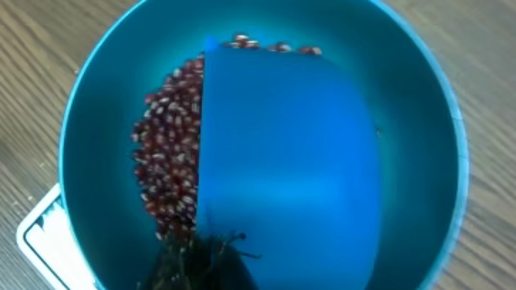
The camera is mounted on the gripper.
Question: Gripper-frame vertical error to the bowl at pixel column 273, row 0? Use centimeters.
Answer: Up 2.1 centimeters

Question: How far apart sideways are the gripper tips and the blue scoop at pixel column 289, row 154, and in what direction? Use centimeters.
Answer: Right 1.8 centimeters

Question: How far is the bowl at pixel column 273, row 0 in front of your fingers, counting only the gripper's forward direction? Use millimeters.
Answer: 149 millimeters

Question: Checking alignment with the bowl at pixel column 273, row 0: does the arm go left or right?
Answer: Right

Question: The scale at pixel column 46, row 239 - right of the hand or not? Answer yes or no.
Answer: No

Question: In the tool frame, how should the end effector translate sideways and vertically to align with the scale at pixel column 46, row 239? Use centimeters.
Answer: Left 10.1 centimeters, then down 12.4 centimeters

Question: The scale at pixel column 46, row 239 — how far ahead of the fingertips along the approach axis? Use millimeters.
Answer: 146 millimeters

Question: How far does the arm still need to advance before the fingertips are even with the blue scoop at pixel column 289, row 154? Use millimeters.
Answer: 20 millimeters

